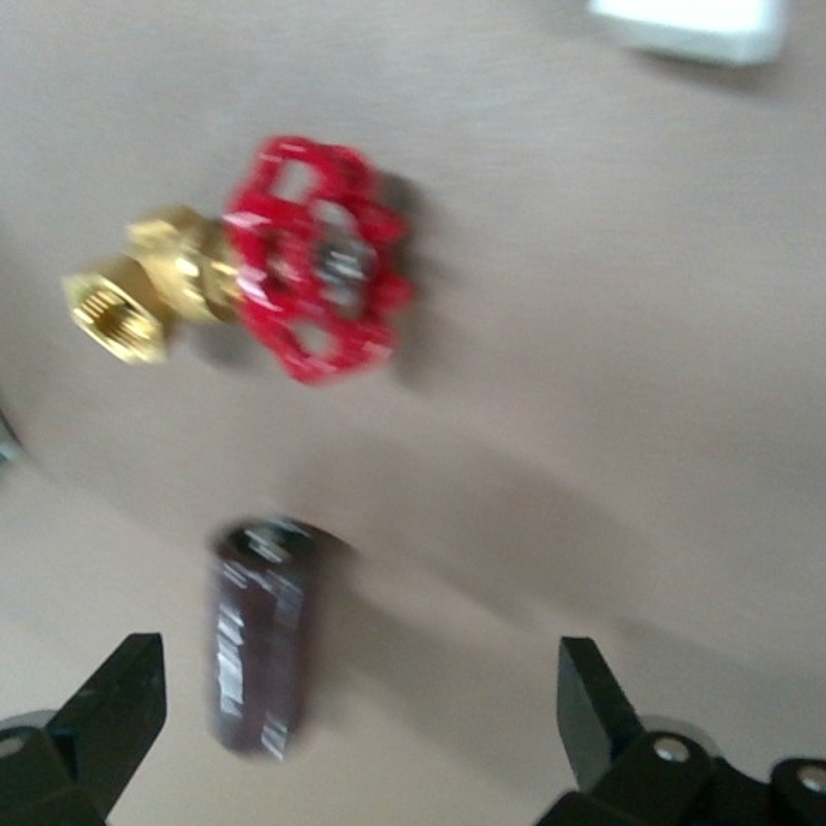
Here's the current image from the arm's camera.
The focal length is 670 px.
How long would the dark capacitor be if I held it up to a ruler?
[A] 10.1 cm
[B] 6.5 cm
[B] 6.5 cm
What gripper opening do I need for the dark capacitor?
[A] 7.8 cm
[B] 2.6 cm
[C] 4.5 cm
[D] 13.5 cm
[B] 2.6 cm
The red-handled brass valve and the dark capacitor: which is further from the camera?
[A] the red-handled brass valve
[B] the dark capacitor
[B] the dark capacitor
